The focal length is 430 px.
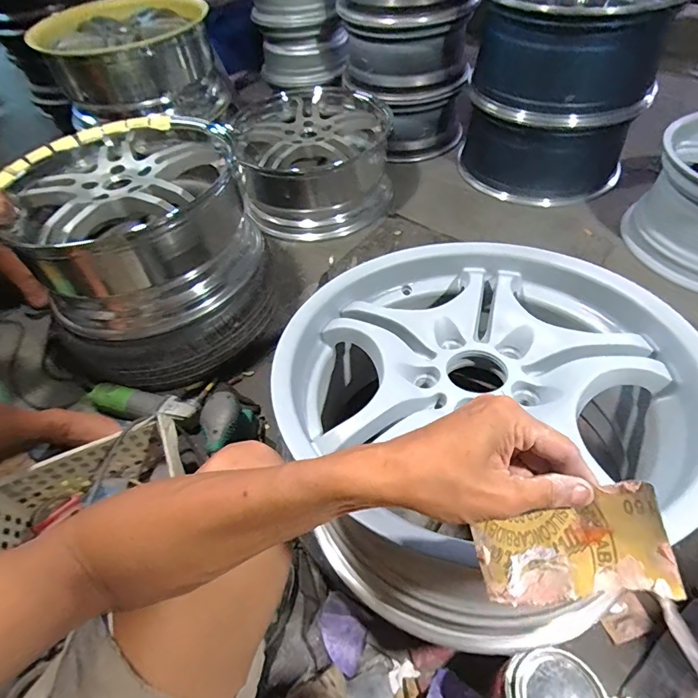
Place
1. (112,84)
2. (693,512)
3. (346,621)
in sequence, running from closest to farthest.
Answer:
(693,512) → (346,621) → (112,84)

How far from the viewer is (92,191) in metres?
0.891

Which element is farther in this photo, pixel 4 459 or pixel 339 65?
pixel 339 65

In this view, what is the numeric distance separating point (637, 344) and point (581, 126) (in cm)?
96.2

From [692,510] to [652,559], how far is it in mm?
104

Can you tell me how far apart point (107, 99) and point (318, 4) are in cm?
76.8

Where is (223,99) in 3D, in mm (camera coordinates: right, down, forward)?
(-410, -816, 1394)

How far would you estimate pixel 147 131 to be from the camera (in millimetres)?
1069

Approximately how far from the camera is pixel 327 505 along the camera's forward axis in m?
0.266

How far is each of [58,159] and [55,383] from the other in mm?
569

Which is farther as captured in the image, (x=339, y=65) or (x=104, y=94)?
(x=339, y=65)

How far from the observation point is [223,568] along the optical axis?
0.298 metres

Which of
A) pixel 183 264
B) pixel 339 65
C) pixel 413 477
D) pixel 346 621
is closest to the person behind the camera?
pixel 413 477

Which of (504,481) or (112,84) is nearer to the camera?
(504,481)

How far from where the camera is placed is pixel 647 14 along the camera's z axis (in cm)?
92.4

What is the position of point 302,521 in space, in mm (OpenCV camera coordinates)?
(-31, 115, 283)

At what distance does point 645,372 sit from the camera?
1.488 feet

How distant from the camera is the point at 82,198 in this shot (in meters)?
0.905

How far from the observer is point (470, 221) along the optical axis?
1.271 metres

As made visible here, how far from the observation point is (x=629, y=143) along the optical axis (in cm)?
148.9

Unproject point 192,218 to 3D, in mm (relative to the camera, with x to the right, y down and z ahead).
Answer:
(-286, -239, 780)

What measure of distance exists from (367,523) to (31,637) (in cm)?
22.3

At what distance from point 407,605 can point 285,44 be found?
171.8 centimetres
